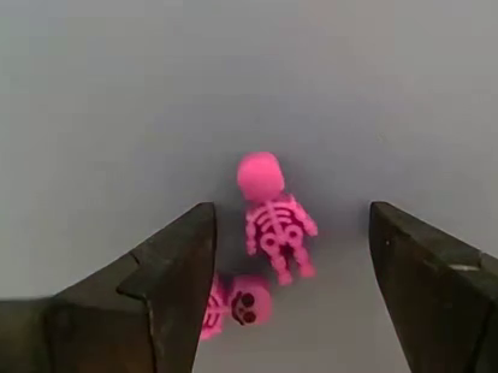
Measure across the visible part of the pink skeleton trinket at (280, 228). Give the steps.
True size ≈ 3.4 cm
Edge pixels: (269, 153), (288, 284)
Apparent size = √((288 - 269)² + (284 - 153)²) = 132 px
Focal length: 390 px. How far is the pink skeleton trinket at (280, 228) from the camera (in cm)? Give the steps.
Distance from the camera = focal length × true size / apparent size = 390 × 3.4 / 132 = 10.0 cm
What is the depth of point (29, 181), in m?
0.10
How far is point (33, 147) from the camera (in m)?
0.10
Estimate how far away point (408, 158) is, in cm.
10.5
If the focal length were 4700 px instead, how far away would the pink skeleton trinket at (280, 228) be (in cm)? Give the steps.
Distance from the camera = focal length × true size / apparent size = 4700 × 3.4 / 132 = 121.1 cm
